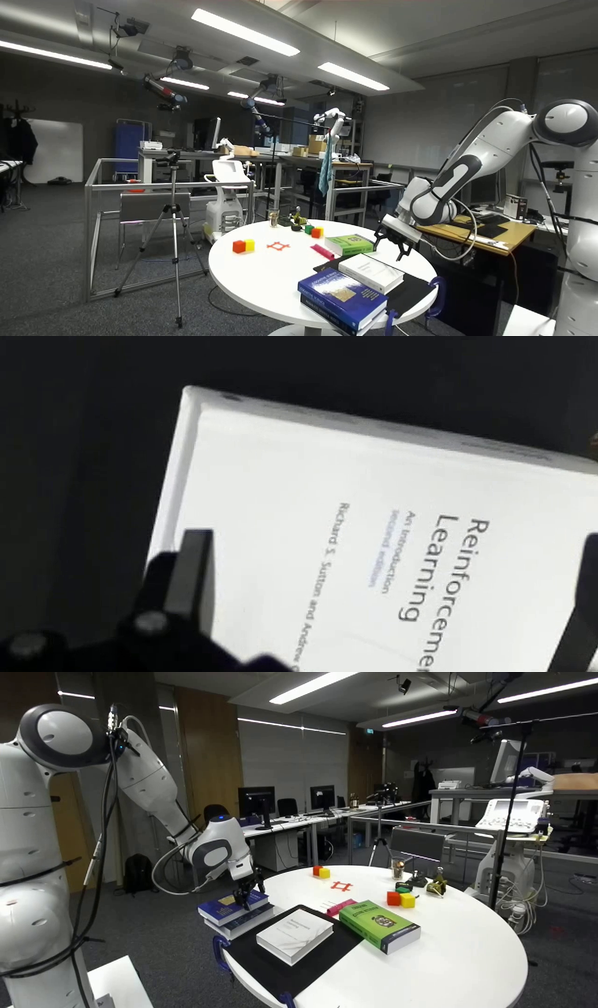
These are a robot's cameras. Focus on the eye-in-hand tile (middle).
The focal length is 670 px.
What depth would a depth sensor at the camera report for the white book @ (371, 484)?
The white book @ (371, 484) sits about 31.2 centimeters away.
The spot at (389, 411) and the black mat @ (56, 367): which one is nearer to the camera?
The black mat @ (56, 367) is closest.
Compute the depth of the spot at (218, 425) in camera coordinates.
Roughly 27.2 centimeters.
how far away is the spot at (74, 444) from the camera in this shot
Estimated at 29.0 centimeters.
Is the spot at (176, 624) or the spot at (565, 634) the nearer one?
Going with the spot at (176, 624).
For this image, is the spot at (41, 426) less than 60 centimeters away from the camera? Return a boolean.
True
